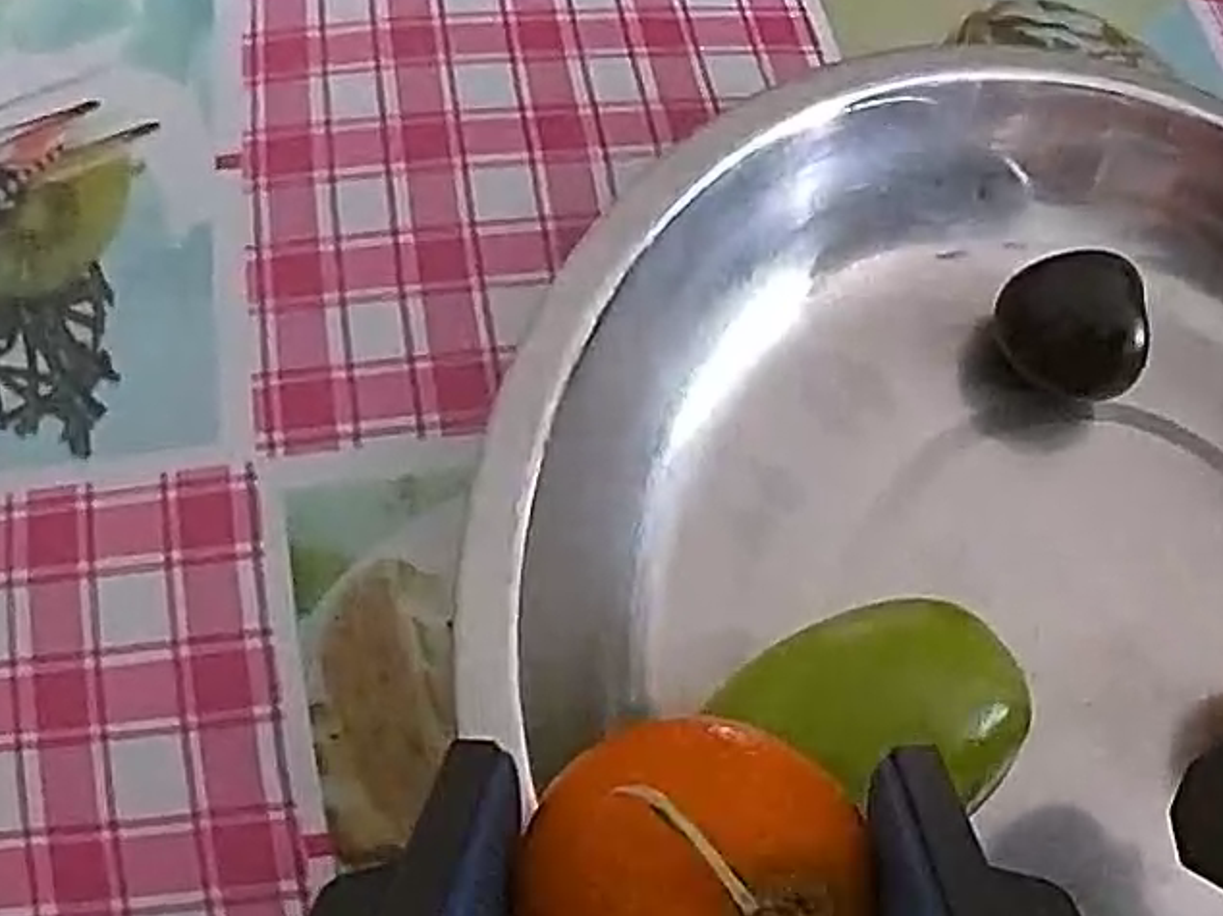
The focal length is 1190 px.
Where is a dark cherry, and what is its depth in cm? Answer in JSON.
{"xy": [1071, 326], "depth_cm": 20.3}
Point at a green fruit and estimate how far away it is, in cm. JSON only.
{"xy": [890, 673], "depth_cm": 15.4}
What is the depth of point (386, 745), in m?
0.167
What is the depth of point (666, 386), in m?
0.188
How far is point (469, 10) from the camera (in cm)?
22.8
